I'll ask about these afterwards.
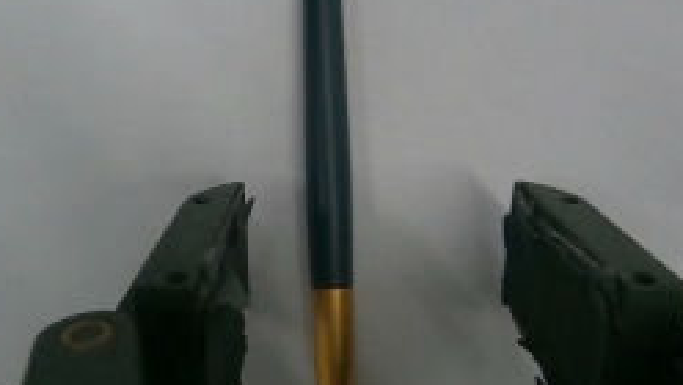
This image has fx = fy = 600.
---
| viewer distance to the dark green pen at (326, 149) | 4.3 in |
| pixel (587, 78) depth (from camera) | 4.5 in |
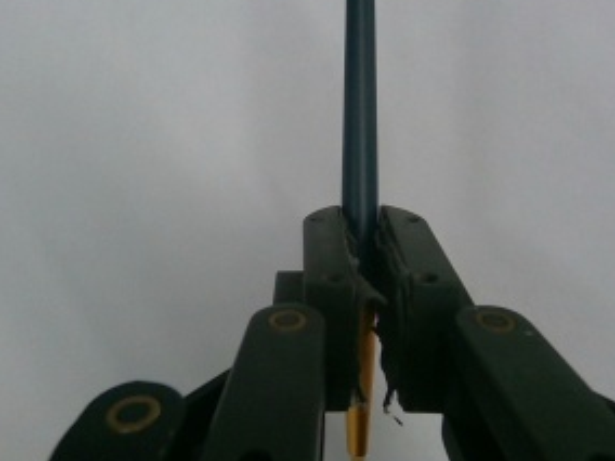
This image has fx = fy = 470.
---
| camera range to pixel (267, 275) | 6.4 in |
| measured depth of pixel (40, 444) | 6.4 in |
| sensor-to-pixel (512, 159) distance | 6.3 in |
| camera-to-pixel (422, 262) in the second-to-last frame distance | 4.5 in |
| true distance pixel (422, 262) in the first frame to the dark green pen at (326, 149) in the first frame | 1.1 in |
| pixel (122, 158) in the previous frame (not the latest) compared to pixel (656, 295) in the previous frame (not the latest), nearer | pixel (656, 295) in the previous frame (not the latest) |
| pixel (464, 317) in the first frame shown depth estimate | 4.5 in |
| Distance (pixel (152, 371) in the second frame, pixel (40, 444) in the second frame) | 1.8 in |
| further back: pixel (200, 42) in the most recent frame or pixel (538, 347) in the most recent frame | pixel (200, 42) in the most recent frame |
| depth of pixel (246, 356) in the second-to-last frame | 4.4 in |
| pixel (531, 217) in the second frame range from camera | 6.2 in |
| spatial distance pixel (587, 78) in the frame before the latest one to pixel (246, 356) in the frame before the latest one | 3.3 in |
